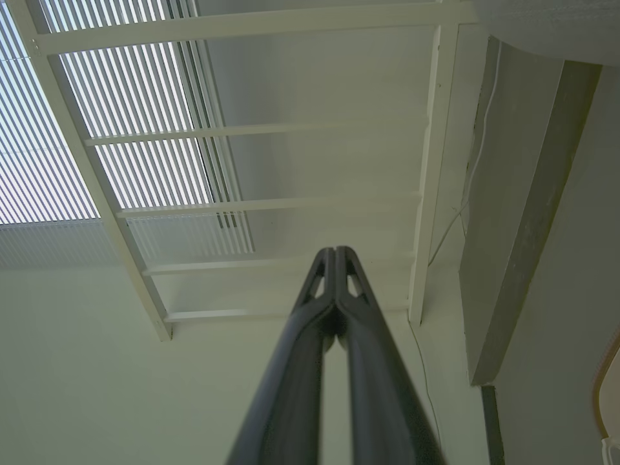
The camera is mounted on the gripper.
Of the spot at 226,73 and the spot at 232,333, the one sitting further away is the spot at 232,333.
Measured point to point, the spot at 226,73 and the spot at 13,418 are 129.8 cm apart.
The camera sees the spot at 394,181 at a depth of 102.9 cm.
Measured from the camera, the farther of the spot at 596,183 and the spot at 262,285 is the spot at 262,285.
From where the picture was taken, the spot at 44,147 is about 100.0 cm away.
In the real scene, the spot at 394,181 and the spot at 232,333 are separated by 73.2 cm, point to point.
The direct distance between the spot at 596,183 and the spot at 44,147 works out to 143.6 cm.
